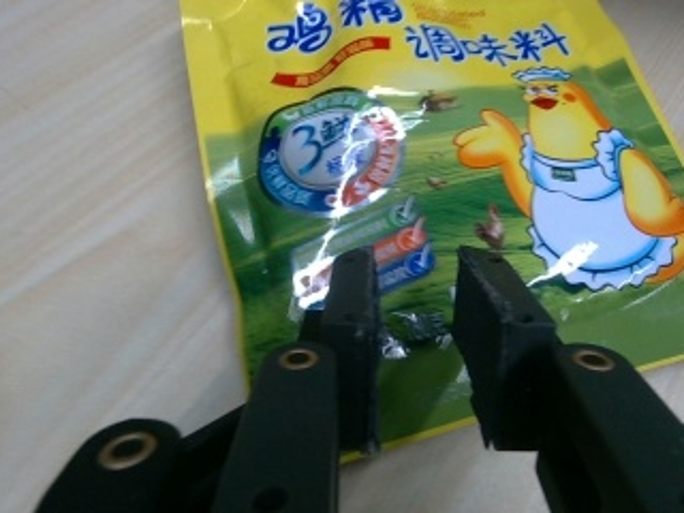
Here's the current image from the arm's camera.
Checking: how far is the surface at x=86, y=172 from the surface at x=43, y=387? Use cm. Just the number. 6.7
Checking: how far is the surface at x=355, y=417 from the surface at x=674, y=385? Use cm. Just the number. 10.5
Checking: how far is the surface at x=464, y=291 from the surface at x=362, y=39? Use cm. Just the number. 9.6
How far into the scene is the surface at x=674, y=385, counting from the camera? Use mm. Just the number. 123
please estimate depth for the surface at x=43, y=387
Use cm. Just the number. 12.4
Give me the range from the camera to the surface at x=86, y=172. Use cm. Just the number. 15.3
